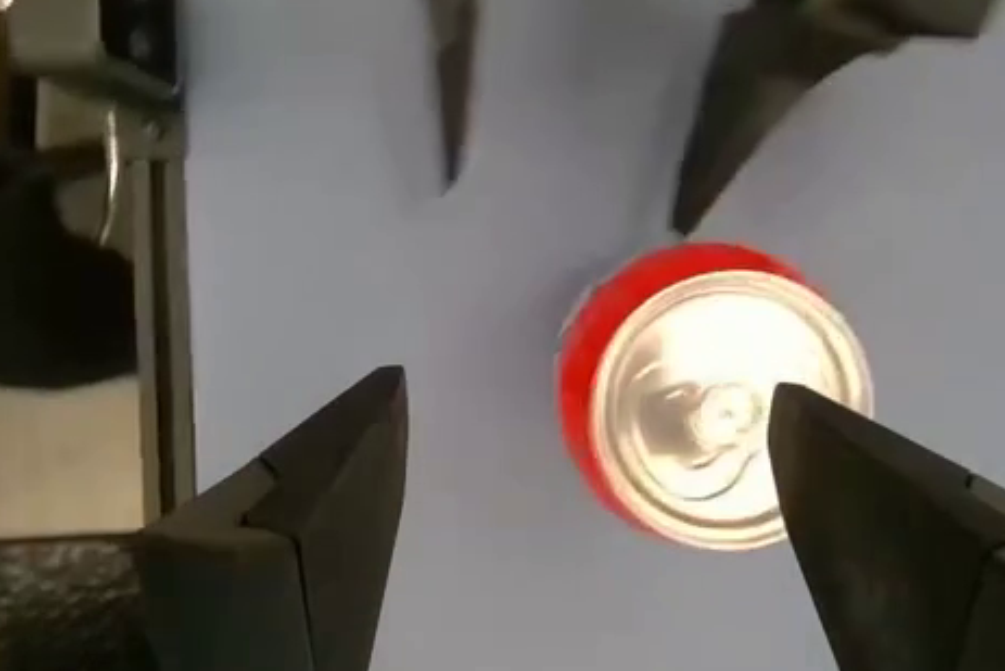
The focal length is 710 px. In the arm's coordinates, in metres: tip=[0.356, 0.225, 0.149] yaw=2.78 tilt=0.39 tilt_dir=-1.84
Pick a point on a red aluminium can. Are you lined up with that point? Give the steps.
Red aluminium can: at (708, 326)
Going straight down, the gripper lands at: (595, 398)
Offset right in the image ≈ 0.022 m
Offset up in the image ≈ 0.014 m
Image right, in the arm's axes = (cos(yaw), sin(yaw)) = (cos(2.78), sin(2.78)) = (-0.935, 0.354)
Image up, in the arm's axes = (-sin(yaw), cos(yaw)) = (-0.354, -0.935)
Move = offset right * image right + offset up * image up = 0.022 * (-0.935, 0.354) + 0.014 * (-0.354, -0.935) = (-0.026, -0.005) m
Target = tip + move = (0.356, 0.225) + (-0.026, -0.005) = (0.330, 0.220) m
Distance to move = sqrt((-0.026)^2 + (-0.005)^2) = 0.026 m
Lined up (within 0.02 m)? 0.026 >= 0.02, so no
